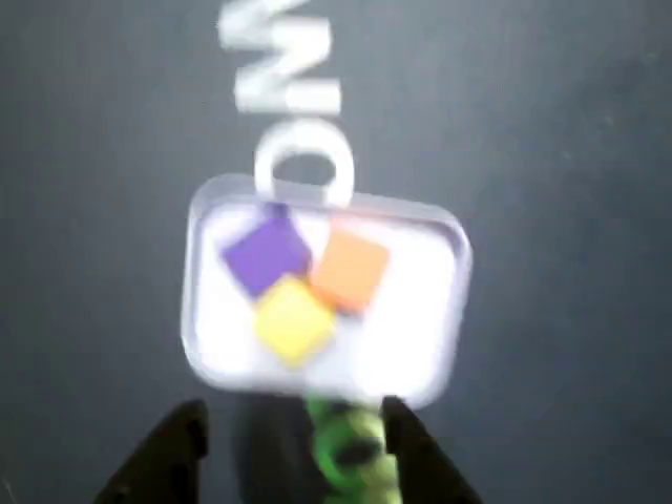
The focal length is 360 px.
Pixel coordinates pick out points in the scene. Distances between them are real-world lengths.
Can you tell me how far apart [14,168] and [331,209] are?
14.7cm

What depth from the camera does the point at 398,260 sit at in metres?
0.171

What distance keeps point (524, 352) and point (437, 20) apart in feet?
0.517

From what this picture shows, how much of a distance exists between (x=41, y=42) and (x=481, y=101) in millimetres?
194

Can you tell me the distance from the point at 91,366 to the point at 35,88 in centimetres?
13.2

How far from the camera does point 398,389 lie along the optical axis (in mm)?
188

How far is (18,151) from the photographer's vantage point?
16.5 centimetres

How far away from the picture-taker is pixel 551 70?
0.156m

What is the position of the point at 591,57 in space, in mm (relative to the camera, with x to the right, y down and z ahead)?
(111, -86, 155)

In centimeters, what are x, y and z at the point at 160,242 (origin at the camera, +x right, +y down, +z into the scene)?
(-8.1, -0.7, 17.1)

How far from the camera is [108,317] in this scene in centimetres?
17.6

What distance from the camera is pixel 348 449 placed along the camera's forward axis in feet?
0.639

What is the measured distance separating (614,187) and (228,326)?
19.1 cm

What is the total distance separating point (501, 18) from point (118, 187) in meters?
0.183

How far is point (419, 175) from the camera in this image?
165 mm

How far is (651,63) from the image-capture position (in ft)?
0.517

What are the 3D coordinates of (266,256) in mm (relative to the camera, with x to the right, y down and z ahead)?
(-28, 0, 153)

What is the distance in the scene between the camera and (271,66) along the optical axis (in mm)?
160
